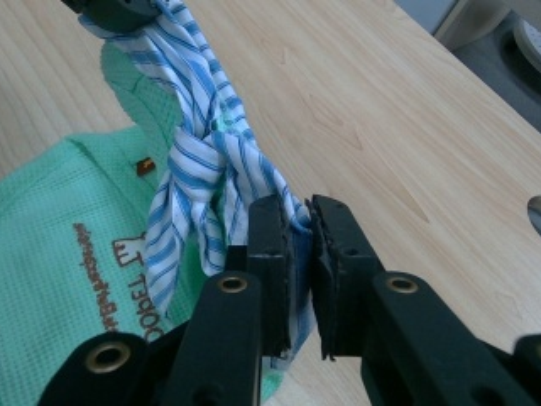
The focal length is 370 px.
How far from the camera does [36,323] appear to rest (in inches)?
6.67

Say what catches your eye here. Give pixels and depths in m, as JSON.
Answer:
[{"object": "pouch", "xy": [16, 254], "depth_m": 0.183}]

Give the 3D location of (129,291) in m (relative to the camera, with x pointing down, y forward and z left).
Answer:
(0.046, 0.188, 0.073)

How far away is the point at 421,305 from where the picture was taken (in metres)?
0.062

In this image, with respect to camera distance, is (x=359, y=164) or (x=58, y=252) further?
(x=359, y=164)

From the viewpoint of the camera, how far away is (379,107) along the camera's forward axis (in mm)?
310

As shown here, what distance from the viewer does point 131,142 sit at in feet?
0.743

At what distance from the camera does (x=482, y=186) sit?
293 millimetres

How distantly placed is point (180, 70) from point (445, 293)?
0.683ft

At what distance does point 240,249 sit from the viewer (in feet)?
0.270

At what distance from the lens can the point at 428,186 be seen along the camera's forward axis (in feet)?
0.914

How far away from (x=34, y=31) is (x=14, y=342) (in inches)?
8.48

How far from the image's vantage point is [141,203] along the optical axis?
0.209 metres

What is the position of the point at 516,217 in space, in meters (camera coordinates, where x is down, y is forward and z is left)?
(0.011, 0.286, -0.190)

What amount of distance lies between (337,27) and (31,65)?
0.260 metres

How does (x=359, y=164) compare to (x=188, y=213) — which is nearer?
(x=188, y=213)

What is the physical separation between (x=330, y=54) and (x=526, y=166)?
196 millimetres

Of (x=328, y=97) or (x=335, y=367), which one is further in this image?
(x=328, y=97)
